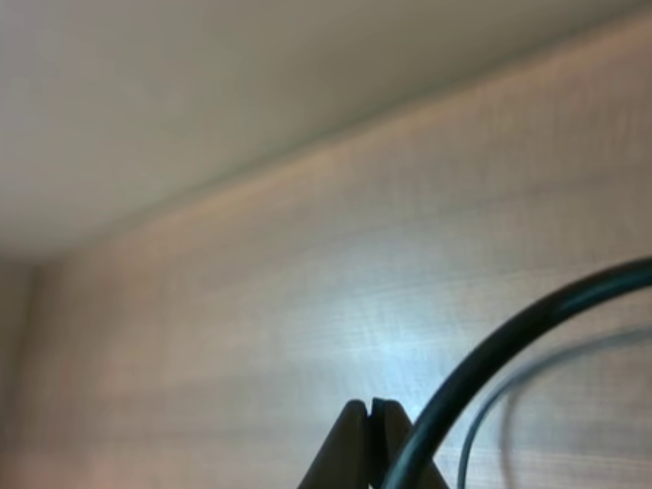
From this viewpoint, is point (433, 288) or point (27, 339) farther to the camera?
point (27, 339)

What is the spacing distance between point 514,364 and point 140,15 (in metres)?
0.300

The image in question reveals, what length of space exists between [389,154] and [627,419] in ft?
0.753

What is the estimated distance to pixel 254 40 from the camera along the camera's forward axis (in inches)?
12.32

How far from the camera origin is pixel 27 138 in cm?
44.8

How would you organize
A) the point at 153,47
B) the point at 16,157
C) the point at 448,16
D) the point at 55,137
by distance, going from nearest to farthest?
1. the point at 448,16
2. the point at 153,47
3. the point at 55,137
4. the point at 16,157

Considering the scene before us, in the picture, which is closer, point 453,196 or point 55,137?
point 453,196

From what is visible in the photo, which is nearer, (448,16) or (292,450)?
(448,16)

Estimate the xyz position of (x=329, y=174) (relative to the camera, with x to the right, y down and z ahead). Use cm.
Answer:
(0.4, -5.8, 39.5)

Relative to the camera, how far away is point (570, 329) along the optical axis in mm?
237

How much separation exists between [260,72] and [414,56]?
0.358 ft

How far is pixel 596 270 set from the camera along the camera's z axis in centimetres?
23.5

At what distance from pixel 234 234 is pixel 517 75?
28.8cm

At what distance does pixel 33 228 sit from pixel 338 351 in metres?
0.520

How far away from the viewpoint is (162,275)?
0.541 m

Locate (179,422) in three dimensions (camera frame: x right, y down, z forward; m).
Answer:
(-0.132, 0.163, 0.449)

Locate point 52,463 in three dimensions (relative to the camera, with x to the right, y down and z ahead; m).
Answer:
(-0.327, 0.264, 0.604)

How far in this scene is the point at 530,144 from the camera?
0.913ft

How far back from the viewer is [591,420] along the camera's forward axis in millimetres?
219

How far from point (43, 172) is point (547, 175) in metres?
0.481

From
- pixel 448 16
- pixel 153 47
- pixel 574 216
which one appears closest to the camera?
pixel 574 216

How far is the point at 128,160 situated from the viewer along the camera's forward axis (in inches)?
18.84

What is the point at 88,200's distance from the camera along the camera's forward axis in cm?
57.6
